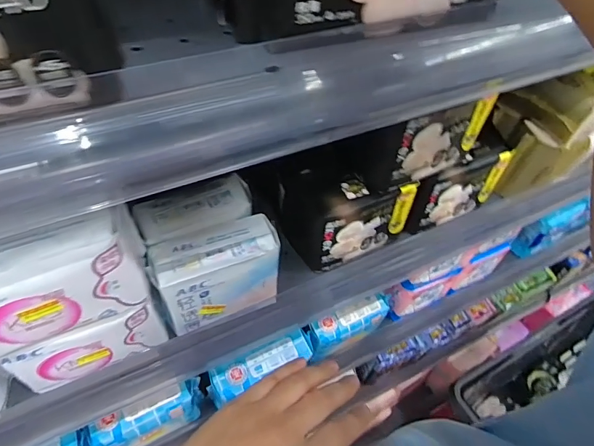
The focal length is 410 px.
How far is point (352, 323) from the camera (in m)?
0.54
